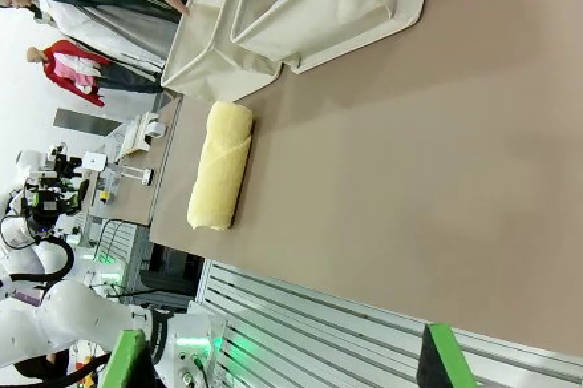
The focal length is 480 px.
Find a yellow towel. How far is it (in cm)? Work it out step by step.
Pixel: (222, 166)
Endpoints: (208, 226), (235, 104)
Apparent span = √((235 - 208)² + (226 - 104)²) = 125 px
Physical span ≈ 21.0 cm
Distance = focal length · physical span / apparent span = 480 · 21.0 / 125 = 80.6 cm
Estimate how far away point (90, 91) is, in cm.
404.3
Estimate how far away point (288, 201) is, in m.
0.672
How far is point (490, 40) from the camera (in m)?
0.418
